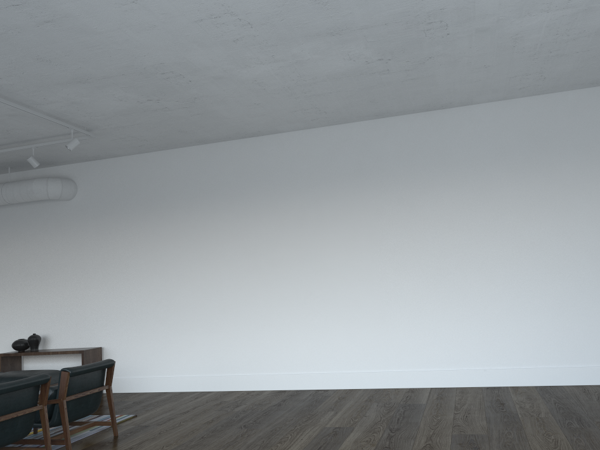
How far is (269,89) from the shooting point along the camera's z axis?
5.65 meters

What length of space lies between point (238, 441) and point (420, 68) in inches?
147

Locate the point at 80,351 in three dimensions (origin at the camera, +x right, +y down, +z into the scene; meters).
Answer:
(-2.85, 1.64, 7.31)

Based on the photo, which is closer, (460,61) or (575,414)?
(575,414)

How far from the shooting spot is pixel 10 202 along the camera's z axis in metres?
7.97

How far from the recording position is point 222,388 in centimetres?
714

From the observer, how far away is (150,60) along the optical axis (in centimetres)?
479

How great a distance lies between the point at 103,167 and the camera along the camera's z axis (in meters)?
7.97

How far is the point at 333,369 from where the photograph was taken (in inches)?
267

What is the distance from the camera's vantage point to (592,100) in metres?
6.22

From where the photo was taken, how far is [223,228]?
7.35 m

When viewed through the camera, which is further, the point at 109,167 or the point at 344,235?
the point at 109,167

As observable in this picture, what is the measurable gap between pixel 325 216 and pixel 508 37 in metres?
3.02

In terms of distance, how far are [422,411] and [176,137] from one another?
436 cm

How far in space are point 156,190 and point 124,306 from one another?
1638mm

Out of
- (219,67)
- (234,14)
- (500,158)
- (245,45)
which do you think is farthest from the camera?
(500,158)

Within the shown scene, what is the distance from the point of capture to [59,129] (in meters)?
6.51

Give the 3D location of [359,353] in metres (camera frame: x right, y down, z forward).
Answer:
(0.71, 1.53, 6.70)

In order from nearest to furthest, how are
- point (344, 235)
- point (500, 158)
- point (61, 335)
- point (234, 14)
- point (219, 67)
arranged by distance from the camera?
point (234, 14) < point (219, 67) < point (500, 158) < point (344, 235) < point (61, 335)

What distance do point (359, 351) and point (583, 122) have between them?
362cm

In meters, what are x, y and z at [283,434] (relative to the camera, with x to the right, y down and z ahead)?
(-0.14, 1.78, 4.79)

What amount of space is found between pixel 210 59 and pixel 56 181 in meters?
4.05

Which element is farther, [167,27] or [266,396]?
[266,396]
